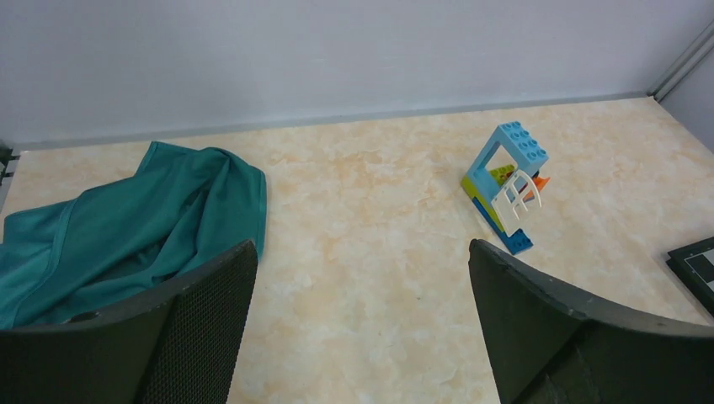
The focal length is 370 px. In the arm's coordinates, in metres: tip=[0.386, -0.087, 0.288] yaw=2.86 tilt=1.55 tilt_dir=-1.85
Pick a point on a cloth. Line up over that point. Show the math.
Cloth: at (93, 247)
Where the gripper would land: (332, 392)
Offset right in the picture ≈ -0.267 m
Offset up in the picture ≈ 0.127 m
Picture right, in the arm's axes = (cos(yaw), sin(yaw)) = (cos(2.86), sin(2.86)) = (-0.961, 0.278)
Picture up, in the arm's axes = (-sin(yaw), cos(yaw)) = (-0.278, -0.961)
Move = offset right * picture right + offset up * picture up = -0.267 * (-0.961, 0.278) + 0.127 * (-0.278, -0.961) = (0.221, -0.196) m
Target = tip + move = (0.386, -0.087) + (0.221, -0.196) = (0.607, -0.283) m
Length of the move = sqrt(0.221^2 + (-0.196)^2) = 0.295 m
Already lined up (within 0.02 m)? 0.295 >= 0.02, so no
